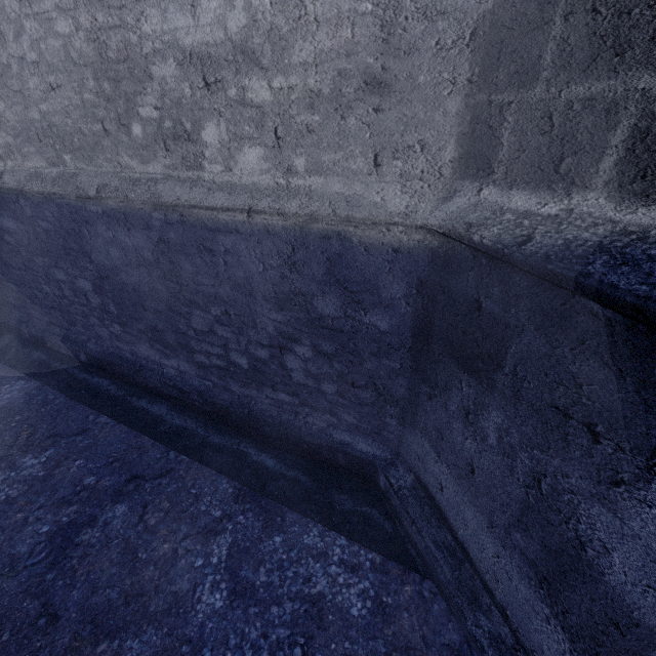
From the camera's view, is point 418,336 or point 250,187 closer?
point 418,336

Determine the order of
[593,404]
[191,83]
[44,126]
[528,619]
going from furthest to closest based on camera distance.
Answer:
1. [44,126]
2. [191,83]
3. [528,619]
4. [593,404]

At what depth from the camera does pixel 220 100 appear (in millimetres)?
2045

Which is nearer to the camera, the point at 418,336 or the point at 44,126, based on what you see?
the point at 418,336

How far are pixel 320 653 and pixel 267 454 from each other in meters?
1.57

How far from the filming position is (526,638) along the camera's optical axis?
1.64 metres

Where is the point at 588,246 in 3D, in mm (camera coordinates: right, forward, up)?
(842, 1059, 263)

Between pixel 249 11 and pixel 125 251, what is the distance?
6.89 feet

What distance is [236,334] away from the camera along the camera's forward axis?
113 inches

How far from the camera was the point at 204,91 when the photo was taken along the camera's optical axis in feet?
6.77

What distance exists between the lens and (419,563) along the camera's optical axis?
2.52m

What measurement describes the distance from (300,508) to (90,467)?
217 centimetres

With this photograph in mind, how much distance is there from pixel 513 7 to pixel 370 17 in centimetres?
62

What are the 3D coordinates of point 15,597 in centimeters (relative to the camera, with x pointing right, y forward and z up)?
(-226, 238, -195)

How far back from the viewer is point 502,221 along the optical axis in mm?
1353

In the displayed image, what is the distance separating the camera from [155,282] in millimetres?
2975

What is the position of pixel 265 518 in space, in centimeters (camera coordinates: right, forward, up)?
(-54, 285, -165)

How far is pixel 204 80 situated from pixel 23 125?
2284 mm

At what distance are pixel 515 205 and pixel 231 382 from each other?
287 centimetres

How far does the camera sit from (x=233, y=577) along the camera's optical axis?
2.47 meters

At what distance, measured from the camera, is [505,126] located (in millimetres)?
1373

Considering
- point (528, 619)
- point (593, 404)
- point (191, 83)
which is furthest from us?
point (191, 83)

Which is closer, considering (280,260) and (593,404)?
(593,404)
